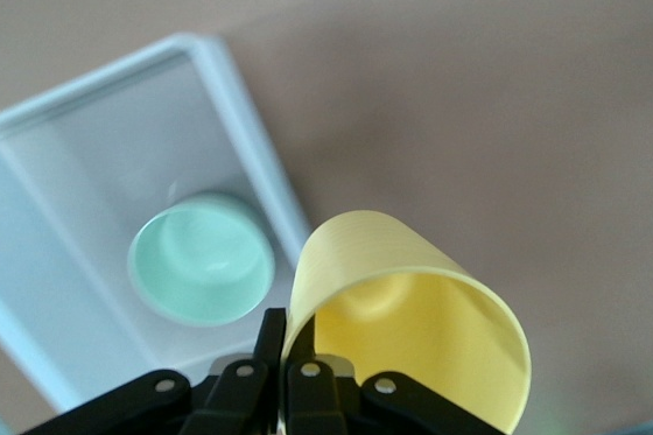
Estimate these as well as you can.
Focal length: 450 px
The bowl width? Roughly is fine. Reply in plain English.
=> The bowl is approximately 12 centimeters in width.
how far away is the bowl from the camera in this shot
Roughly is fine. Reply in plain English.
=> Seen from the camera, the bowl lies at a depth of 43 centimeters.
